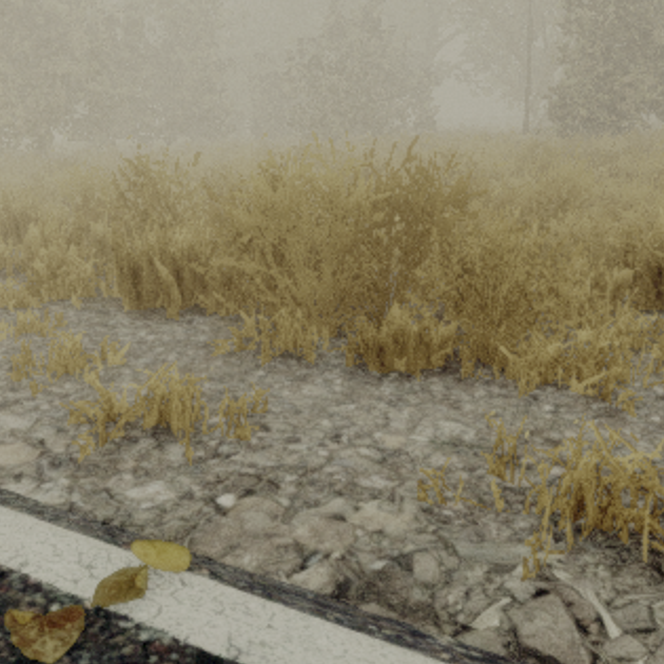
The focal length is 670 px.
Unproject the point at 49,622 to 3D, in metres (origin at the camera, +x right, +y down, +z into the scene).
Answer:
(-0.44, 0.46, 1.00)

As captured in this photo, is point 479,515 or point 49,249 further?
point 49,249

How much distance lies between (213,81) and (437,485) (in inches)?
776

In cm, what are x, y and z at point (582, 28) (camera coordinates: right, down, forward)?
(467, -585, 1390)

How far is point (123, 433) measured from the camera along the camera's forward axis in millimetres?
1932

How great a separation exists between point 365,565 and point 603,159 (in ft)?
26.5

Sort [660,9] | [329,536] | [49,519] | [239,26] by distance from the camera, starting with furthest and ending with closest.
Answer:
[239,26]
[660,9]
[329,536]
[49,519]

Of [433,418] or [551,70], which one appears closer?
[433,418]

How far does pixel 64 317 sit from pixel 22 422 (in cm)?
133

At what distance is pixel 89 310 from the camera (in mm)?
3436

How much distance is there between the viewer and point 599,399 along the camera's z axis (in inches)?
95.5

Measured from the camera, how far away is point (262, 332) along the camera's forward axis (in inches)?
116

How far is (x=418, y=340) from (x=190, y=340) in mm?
1008

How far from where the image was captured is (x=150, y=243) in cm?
331

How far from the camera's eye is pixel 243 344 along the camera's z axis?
280cm

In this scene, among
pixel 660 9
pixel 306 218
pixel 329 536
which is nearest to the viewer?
pixel 329 536

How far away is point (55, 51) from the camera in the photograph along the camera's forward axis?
1460 cm

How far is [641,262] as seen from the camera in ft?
11.5

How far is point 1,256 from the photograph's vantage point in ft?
14.5

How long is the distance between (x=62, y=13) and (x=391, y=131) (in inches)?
386

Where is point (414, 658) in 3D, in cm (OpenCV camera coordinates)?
(11, 49, 104)

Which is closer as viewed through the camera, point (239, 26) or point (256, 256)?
point (256, 256)

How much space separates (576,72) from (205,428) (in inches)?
623
